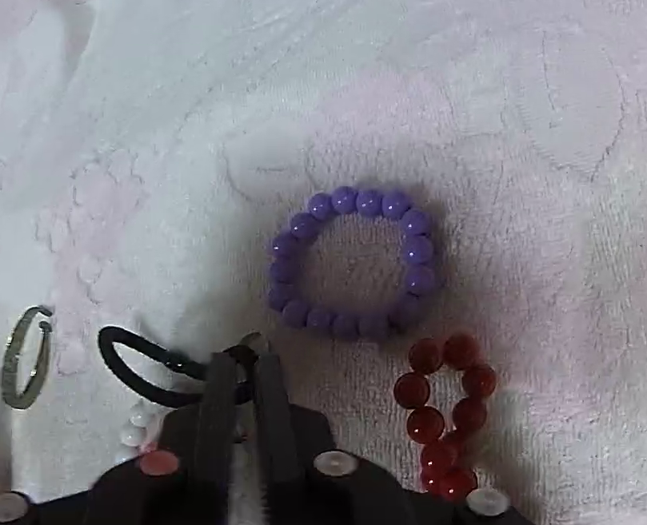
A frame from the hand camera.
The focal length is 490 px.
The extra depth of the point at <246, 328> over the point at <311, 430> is 75 millimeters.
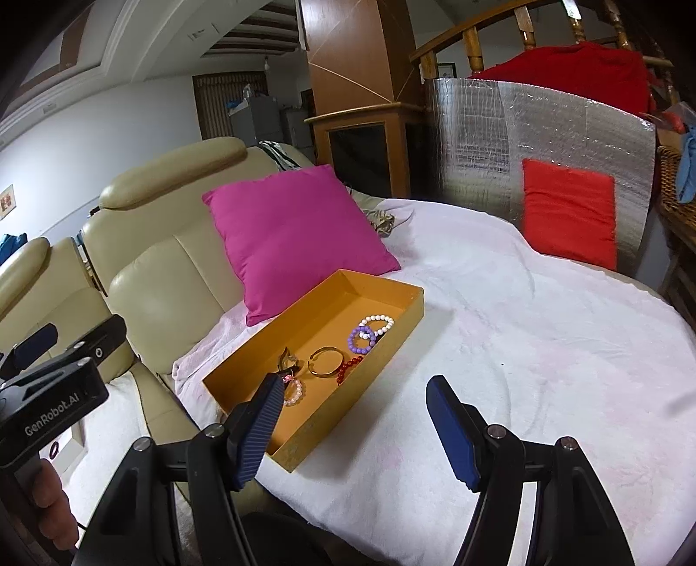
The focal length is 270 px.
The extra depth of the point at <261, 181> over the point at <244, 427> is 509 millimeters.
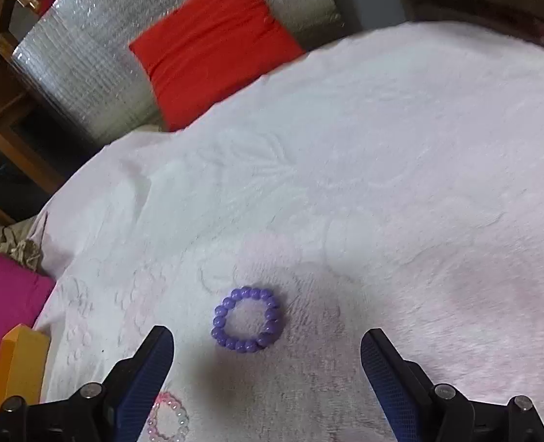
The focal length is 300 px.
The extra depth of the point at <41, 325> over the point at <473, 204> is 270 millimeters.
